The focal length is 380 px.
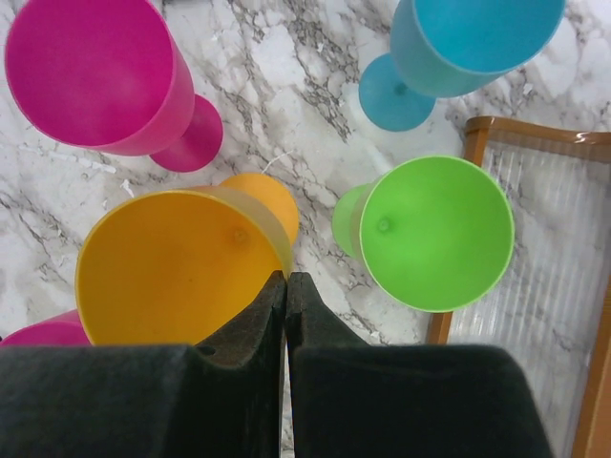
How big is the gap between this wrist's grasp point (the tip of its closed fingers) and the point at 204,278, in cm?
6.1

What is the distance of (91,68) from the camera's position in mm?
227

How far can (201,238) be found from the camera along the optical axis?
0.185 meters

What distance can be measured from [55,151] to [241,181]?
194 millimetres

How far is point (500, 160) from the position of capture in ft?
1.192

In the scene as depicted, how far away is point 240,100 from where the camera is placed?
13.79 inches

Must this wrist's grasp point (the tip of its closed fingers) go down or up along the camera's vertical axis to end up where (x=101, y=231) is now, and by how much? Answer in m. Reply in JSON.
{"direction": "up", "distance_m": 0.018}

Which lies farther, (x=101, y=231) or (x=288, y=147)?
(x=288, y=147)

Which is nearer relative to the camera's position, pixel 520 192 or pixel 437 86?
pixel 437 86

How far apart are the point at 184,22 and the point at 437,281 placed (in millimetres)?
317

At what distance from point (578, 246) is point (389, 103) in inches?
9.34

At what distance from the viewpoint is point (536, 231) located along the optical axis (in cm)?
36.9

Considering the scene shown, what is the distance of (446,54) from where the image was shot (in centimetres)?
26.3

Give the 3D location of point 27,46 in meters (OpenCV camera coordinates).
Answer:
(-0.142, -0.094, 0.189)

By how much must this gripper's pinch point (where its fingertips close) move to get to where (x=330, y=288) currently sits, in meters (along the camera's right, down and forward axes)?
(0.029, 0.038, 0.214)

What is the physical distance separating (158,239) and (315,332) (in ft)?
0.361

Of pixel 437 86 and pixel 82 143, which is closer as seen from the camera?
pixel 82 143

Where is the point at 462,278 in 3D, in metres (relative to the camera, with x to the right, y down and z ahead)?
(0.091, 0.028, 0.220)

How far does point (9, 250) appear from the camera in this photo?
34.8cm

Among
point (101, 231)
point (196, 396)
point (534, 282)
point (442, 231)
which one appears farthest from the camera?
point (534, 282)

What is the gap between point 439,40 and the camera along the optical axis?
263 mm

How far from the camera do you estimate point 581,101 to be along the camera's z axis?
36.6cm

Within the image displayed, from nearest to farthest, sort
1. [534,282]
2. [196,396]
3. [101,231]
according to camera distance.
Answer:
[196,396]
[101,231]
[534,282]

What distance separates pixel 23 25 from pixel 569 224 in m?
0.453

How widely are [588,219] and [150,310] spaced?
1.341 ft

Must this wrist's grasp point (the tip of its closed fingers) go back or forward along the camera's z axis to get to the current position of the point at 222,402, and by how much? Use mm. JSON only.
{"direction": "back", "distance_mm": 108}

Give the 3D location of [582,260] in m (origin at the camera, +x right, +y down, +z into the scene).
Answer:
(0.277, 0.029, 0.373)
